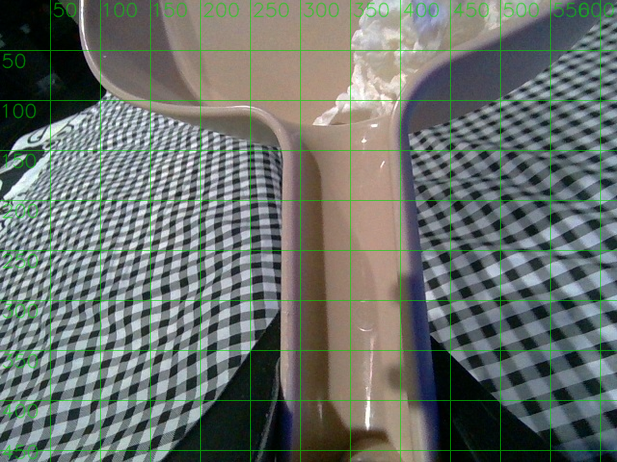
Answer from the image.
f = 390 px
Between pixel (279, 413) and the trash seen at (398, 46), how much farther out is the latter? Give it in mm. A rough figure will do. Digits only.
61
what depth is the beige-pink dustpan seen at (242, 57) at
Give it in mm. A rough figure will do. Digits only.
195
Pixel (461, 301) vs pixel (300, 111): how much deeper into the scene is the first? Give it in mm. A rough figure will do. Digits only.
161
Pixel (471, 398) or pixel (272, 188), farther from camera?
pixel (272, 188)
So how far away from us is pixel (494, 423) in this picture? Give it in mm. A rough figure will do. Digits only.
65
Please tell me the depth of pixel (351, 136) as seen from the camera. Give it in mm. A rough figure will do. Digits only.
103
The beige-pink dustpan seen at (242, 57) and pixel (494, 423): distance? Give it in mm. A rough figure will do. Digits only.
190
